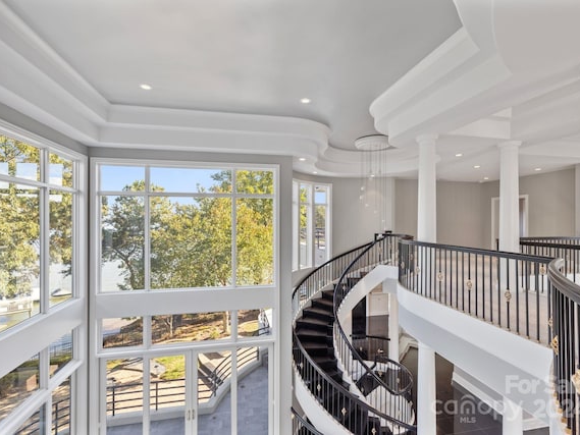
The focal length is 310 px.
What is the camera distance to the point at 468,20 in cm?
251

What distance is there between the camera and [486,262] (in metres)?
8.22

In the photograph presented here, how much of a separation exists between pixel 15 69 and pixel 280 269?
4.70 meters

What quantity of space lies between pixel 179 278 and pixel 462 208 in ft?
32.0

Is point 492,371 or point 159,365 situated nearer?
point 492,371

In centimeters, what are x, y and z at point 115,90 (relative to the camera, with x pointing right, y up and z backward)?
(-247, 181, -440)

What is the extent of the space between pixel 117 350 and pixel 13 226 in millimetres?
2861

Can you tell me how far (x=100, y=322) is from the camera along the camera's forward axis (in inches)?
218

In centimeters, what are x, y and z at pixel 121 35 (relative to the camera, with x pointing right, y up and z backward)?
(-168, 182, -310)

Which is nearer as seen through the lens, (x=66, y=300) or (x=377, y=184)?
(x=66, y=300)

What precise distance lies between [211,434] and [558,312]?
595cm

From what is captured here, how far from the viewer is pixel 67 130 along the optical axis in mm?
4473

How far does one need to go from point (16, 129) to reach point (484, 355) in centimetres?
595

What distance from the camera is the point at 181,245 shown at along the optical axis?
19.4 ft

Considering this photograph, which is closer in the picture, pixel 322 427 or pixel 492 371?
pixel 492 371

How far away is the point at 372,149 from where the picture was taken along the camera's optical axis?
7451 millimetres

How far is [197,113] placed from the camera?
5.25m

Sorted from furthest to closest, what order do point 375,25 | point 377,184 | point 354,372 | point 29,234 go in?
point 377,184
point 354,372
point 29,234
point 375,25

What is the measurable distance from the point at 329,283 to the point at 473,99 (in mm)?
6403

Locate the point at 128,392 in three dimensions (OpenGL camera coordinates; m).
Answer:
(-2.90, -3.16, -5.60)

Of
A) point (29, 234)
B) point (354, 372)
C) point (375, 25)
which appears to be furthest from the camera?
point (354, 372)

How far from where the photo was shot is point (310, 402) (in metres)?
5.91

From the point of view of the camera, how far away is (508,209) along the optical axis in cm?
538
